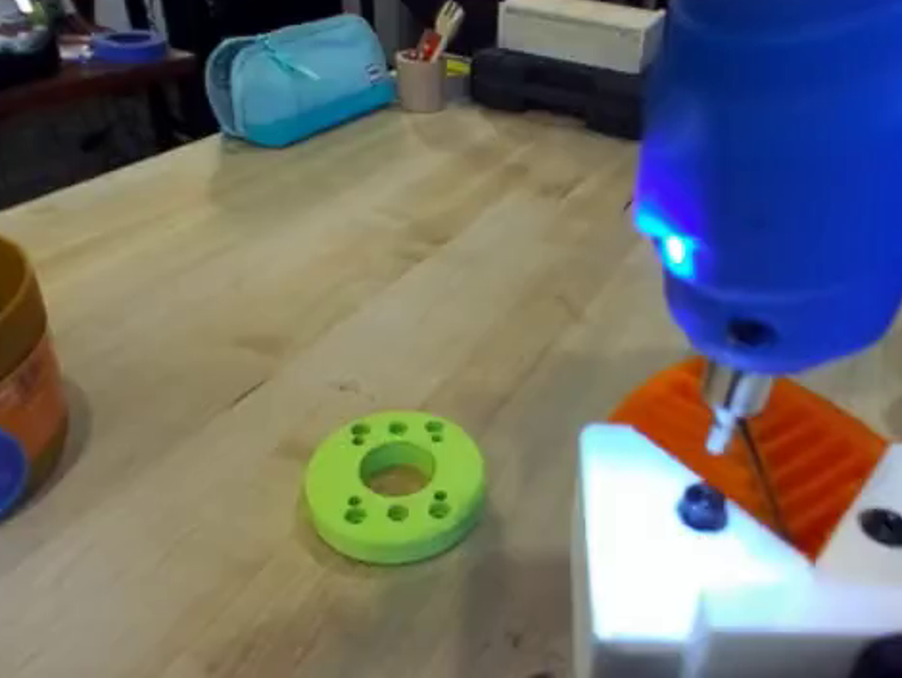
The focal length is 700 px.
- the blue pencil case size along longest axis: 19.8 cm.
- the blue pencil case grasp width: 11.0 cm.
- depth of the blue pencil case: 70.6 cm.
